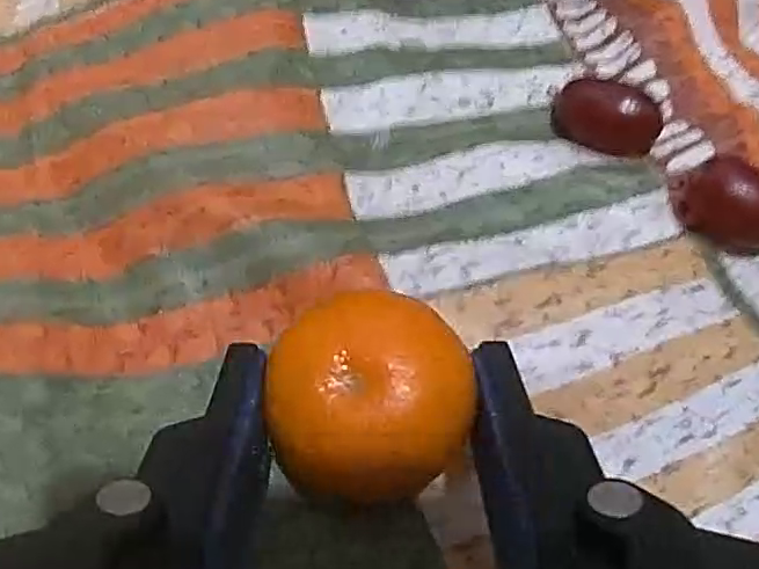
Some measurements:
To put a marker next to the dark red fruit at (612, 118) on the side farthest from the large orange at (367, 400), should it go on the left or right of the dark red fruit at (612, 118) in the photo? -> right
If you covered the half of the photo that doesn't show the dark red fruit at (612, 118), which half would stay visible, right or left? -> right
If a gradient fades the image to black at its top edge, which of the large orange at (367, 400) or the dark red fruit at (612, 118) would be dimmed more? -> the dark red fruit
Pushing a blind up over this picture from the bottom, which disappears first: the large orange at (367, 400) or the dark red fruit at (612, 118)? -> the large orange
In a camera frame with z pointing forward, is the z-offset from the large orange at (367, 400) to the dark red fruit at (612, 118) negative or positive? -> positive
